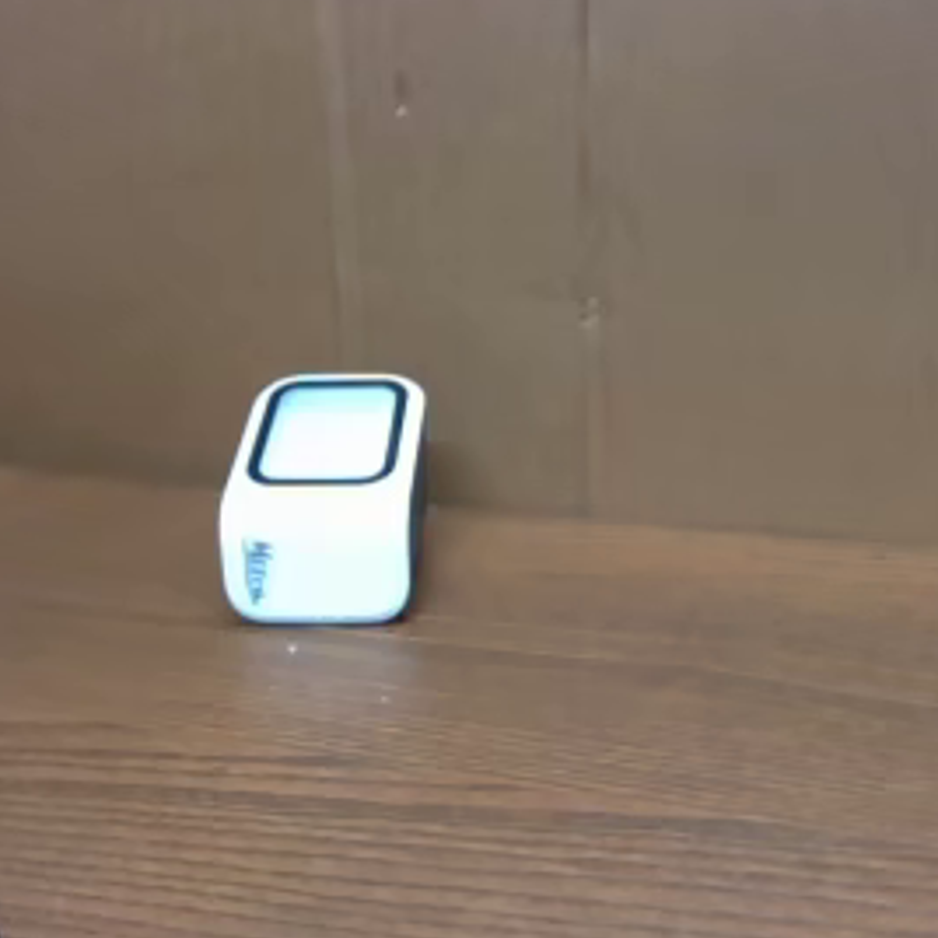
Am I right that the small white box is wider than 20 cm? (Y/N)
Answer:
N.
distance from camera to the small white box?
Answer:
The small white box sits about 52.7 cm away.
